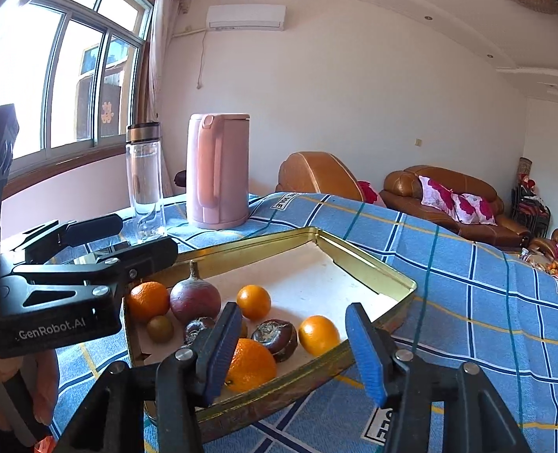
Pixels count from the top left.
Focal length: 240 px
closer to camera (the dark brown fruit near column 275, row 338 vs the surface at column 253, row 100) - The dark brown fruit near column 275, row 338
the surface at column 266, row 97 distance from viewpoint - 2.2 m
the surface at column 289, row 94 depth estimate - 2.2 m
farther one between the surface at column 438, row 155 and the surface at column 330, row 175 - The surface at column 438, row 155
